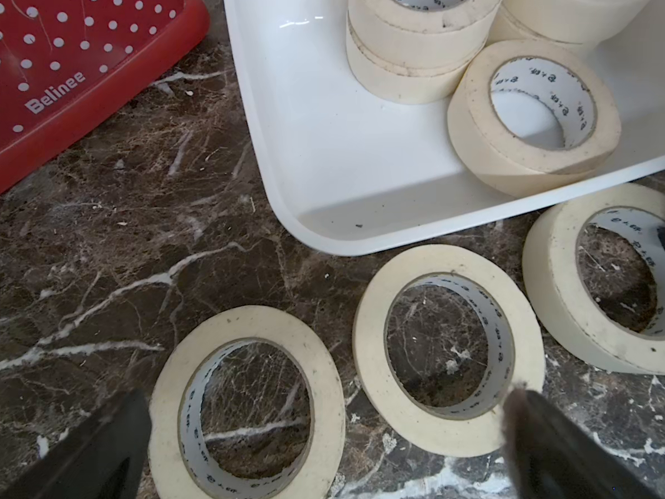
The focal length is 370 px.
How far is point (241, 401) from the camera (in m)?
0.25
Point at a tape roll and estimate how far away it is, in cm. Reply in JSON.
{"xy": [460, 429], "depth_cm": 21.4}
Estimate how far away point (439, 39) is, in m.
0.27
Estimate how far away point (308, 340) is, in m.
0.23
